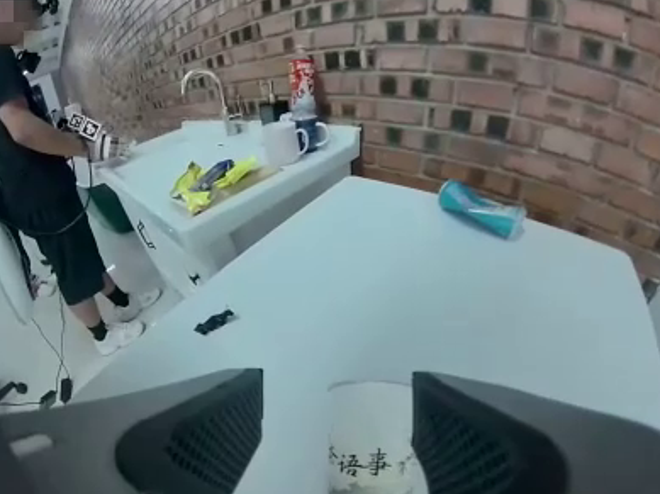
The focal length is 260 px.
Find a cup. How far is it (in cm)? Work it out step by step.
Pixel: (285, 141)
Edge pixels: (263, 144), (307, 144)
Size in pixels = 307 - 263 = 44 px
True size: about 10.8 cm
Distance = focal length * true size / size in pixels = 260 * 10.8 / 44 = 63.8 cm
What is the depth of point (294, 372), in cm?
23.5
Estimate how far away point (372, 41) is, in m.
0.493
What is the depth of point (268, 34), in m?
0.622
